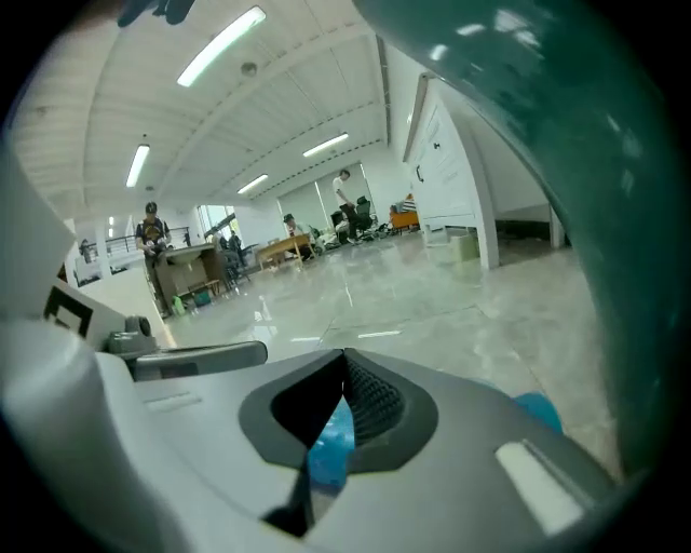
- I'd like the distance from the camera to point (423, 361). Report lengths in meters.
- Around 0.23 m.
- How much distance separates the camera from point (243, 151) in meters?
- Around 2.79 m.
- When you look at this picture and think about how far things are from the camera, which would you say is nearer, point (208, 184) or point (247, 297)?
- Point (247, 297).
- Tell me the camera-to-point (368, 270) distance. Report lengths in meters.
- Around 0.96 m.
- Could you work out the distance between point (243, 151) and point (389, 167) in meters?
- Around 3.85 m.
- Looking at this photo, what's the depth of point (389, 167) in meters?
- Around 4.22 m.
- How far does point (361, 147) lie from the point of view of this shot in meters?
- Around 4.21 m.
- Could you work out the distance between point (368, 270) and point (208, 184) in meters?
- Around 4.92 m.
